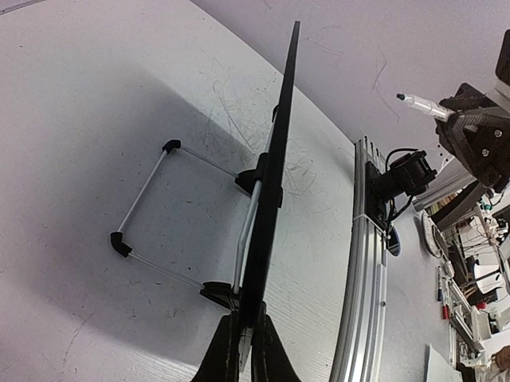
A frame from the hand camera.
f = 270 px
Tell the distance of the fingers tips to the marker @ (429, 107). Answer in a sentence.

The distance from the fingertips to the marker @ (429, 107) is 17.5 cm.

